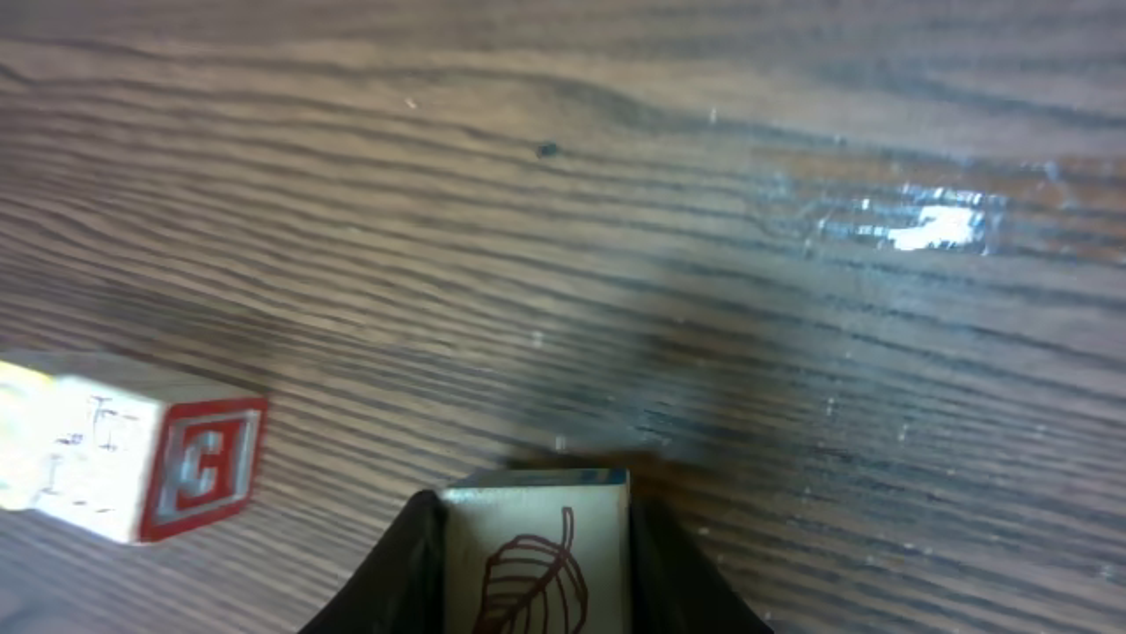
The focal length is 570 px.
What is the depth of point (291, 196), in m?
0.15
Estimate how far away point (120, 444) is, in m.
0.12
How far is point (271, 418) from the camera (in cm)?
14.2
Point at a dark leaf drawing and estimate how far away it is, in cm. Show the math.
Position in the image: (533, 587)
Opposite edges: (484, 570), (579, 570)
Span in pixels = 579 - 484 = 95 px
True span: about 1.4 cm
Depth = focal length * true span / span in pixels = 570 * 1.4 / 95 = 8.4 cm
